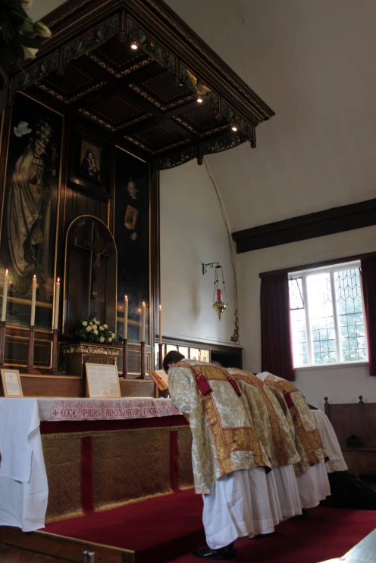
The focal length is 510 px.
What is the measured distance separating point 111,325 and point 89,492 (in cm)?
335

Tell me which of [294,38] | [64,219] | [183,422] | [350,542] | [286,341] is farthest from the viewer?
[286,341]

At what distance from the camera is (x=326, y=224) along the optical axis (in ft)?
35.5

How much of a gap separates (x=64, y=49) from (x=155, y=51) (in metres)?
1.02

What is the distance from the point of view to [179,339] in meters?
9.46

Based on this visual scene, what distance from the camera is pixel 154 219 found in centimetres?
882

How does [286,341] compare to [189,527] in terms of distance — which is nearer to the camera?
[189,527]

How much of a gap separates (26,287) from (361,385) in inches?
262

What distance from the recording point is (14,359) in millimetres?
5939

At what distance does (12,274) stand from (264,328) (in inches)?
248

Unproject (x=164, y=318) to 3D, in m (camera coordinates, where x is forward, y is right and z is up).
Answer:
(9.19, -0.43, -0.68)

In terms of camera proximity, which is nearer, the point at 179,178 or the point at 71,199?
the point at 71,199

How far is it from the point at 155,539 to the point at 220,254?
332 inches

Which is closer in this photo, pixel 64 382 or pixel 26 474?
pixel 26 474

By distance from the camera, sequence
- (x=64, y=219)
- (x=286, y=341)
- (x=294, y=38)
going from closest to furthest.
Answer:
(x=64, y=219), (x=294, y=38), (x=286, y=341)

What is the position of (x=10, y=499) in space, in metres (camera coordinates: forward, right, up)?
(3.82, -1.33, -1.63)

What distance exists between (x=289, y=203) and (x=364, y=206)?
1.62 metres

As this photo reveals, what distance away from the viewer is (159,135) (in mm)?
8120

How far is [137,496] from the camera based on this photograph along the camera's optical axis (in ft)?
15.1

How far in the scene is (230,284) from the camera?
11.6m

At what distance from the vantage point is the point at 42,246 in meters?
6.69

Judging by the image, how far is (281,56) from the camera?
9375mm

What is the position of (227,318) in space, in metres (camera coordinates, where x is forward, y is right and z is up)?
(11.18, 0.86, -0.81)
